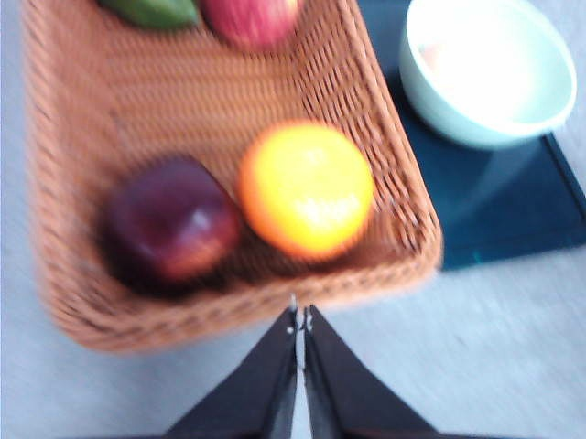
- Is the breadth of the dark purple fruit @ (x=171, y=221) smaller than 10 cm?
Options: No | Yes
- Yes
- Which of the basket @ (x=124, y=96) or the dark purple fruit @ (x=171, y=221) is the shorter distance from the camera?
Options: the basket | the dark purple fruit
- the dark purple fruit
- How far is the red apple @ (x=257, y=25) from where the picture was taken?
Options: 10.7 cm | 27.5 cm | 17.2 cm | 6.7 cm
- 27.5 cm
